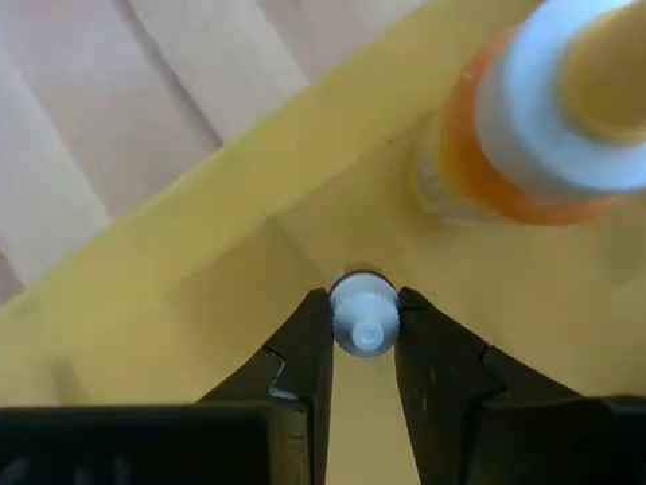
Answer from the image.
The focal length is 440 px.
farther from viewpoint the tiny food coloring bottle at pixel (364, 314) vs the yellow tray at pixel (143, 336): The yellow tray.
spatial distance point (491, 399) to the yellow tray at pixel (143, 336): 13.7 centimetres.
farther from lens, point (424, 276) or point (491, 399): Point (424, 276).
